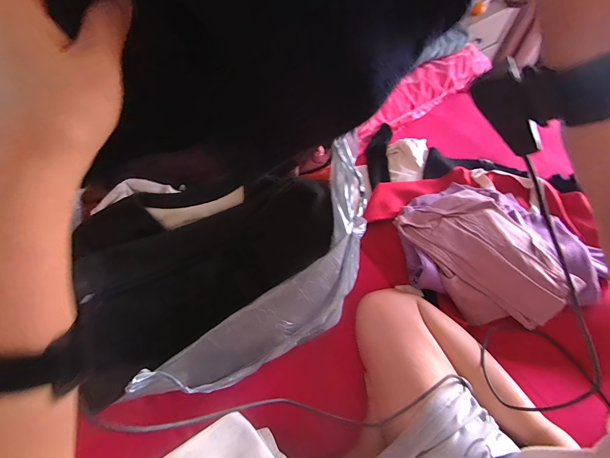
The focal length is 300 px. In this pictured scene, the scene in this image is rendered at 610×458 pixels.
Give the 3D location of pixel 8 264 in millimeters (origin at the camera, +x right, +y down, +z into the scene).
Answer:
(-145, 17, 146)

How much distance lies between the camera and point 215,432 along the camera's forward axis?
1.563 ft

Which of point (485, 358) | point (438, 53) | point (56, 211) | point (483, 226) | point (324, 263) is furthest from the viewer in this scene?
point (438, 53)

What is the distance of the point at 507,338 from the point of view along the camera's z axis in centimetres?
57.0

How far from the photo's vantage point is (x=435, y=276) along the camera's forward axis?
1.925ft

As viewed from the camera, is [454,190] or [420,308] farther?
[454,190]

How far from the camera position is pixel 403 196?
0.717m

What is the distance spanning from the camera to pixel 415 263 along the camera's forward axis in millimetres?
625

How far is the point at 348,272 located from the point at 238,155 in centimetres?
24.7

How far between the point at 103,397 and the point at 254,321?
20.0 cm

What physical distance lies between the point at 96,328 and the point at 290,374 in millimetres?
347

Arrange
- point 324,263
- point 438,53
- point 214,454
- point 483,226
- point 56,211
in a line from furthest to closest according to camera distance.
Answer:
1. point 438,53
2. point 483,226
3. point 214,454
4. point 324,263
5. point 56,211

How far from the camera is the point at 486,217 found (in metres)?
0.623

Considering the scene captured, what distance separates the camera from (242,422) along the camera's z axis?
49.3 cm

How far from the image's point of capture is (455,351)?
1.701 ft

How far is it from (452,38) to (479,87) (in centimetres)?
86.8

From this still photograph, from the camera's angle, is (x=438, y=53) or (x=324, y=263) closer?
(x=324, y=263)

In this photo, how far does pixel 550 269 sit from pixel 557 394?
22.3 centimetres

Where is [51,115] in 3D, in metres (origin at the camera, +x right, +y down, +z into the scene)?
(-0.129, -0.058, 0.151)

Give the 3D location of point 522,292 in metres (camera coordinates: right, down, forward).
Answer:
(0.407, 0.119, 0.555)

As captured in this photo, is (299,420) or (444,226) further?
(444,226)

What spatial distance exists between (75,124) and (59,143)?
0.013m

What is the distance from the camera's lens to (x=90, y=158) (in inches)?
6.84
